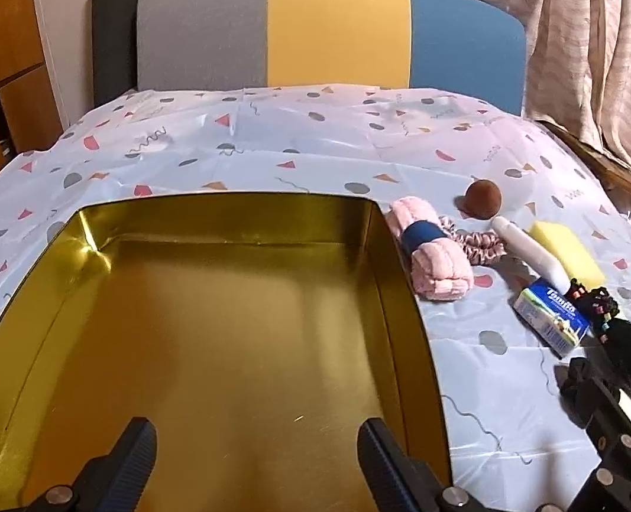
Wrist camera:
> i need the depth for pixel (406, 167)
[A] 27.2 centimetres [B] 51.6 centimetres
[B] 51.6 centimetres
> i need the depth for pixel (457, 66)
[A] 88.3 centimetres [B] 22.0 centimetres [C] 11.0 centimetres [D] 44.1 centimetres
[A] 88.3 centimetres
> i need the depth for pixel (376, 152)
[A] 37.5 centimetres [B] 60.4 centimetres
[B] 60.4 centimetres
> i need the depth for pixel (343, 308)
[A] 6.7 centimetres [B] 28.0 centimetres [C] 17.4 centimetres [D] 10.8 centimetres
[B] 28.0 centimetres
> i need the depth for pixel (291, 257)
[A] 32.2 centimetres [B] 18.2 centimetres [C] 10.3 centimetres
[A] 32.2 centimetres
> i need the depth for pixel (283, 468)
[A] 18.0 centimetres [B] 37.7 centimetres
[A] 18.0 centimetres
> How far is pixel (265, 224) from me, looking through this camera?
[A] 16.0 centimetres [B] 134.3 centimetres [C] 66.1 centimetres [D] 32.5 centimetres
[D] 32.5 centimetres
